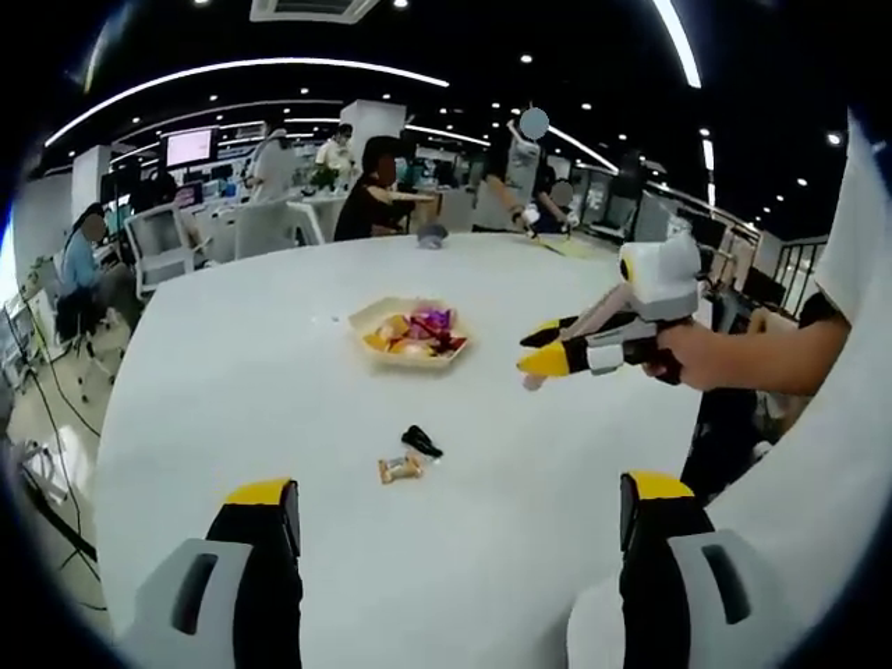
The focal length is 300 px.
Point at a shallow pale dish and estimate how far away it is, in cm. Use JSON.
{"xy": [367, 321], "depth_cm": 50.7}
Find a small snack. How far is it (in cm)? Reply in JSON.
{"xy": [400, 467], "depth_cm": 28.1}
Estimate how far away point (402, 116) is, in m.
4.50
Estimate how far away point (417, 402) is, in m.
0.38
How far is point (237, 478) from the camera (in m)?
0.23
